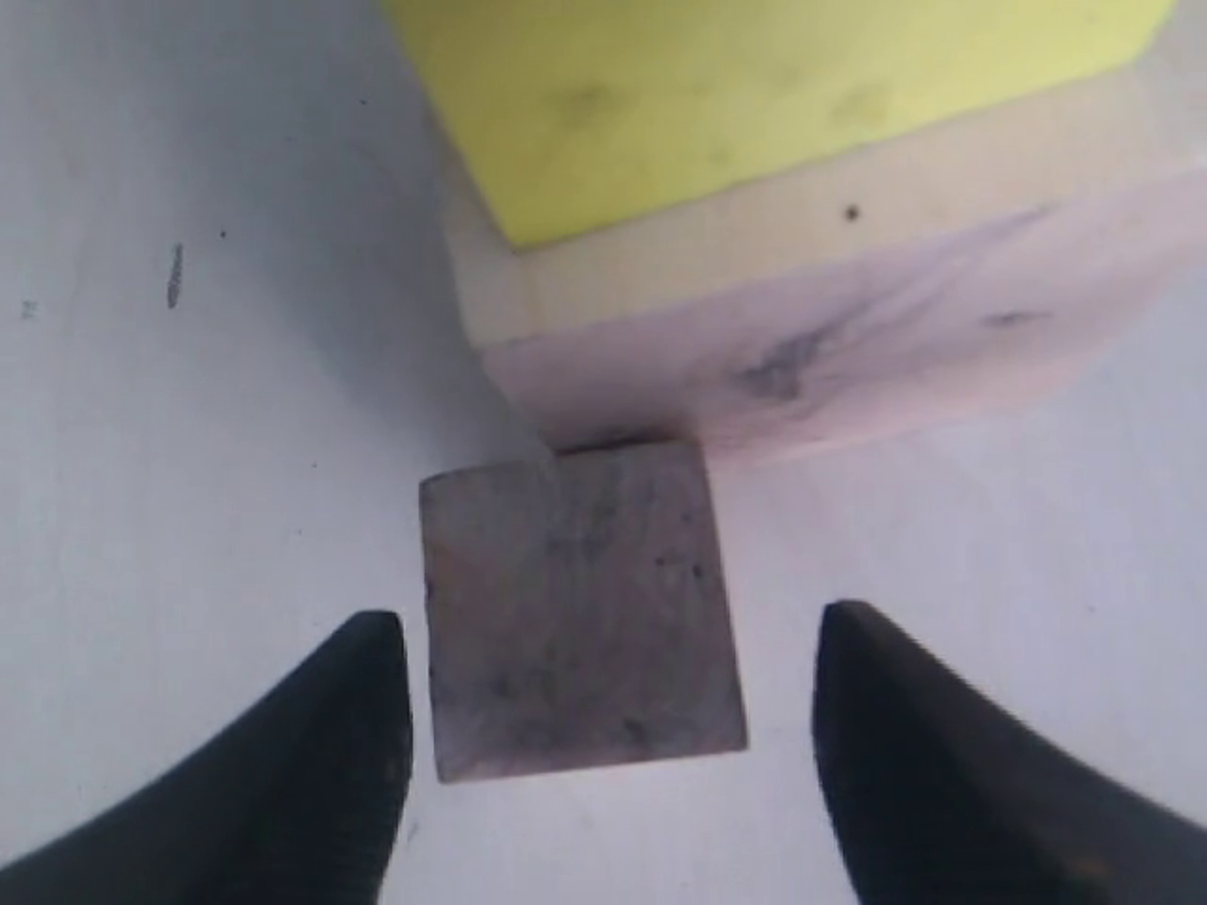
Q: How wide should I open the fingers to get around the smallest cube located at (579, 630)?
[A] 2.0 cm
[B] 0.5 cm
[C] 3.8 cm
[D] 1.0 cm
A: [C]
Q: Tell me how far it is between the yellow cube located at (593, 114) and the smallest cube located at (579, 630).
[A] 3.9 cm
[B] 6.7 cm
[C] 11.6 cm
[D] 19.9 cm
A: [B]
